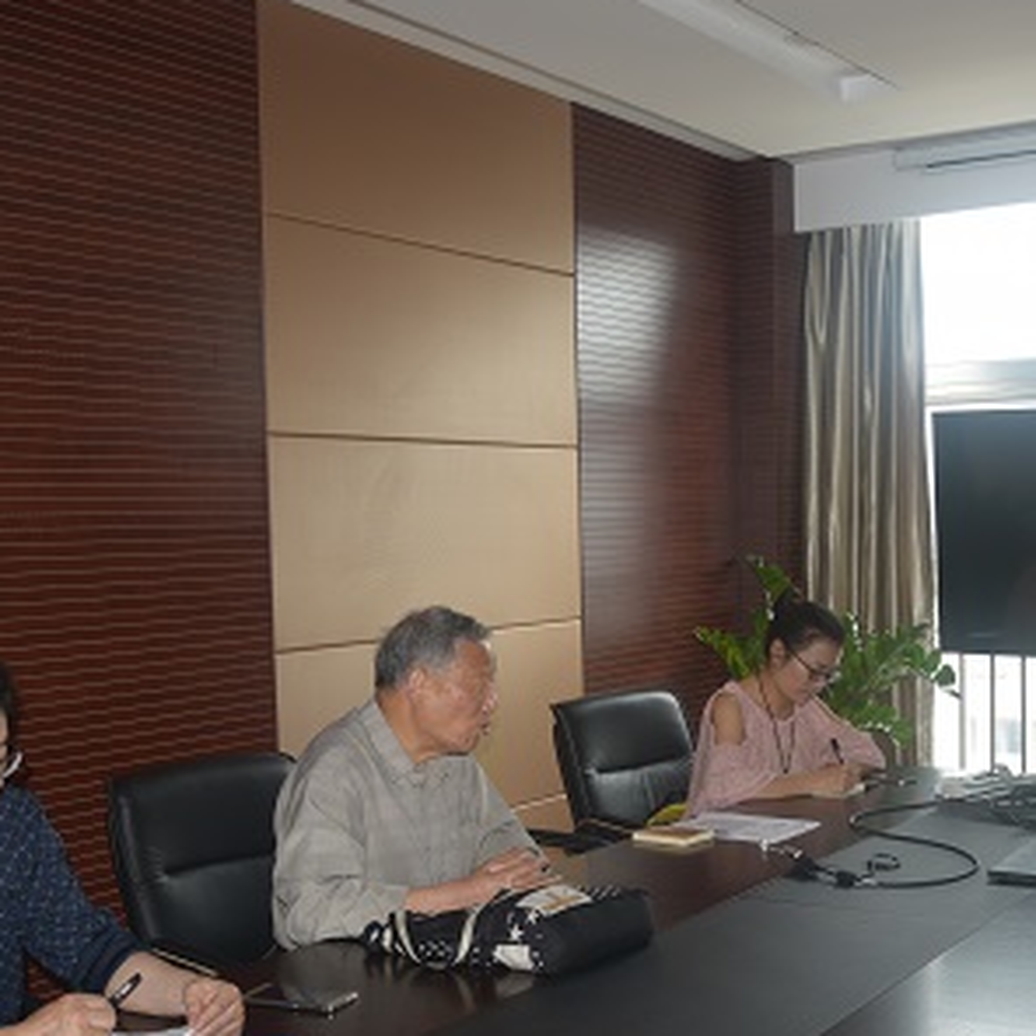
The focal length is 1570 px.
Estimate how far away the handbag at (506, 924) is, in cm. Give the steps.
Endpoints: (364, 944), (650, 913)
Real size ≈ 44.8 cm
Size in pixels = √((650 − 364)² + (944 − 913)²) = 288 px
Distance = focal length × real size / size in pixels = 1570 × 44.8 / 288 = 244.2 cm
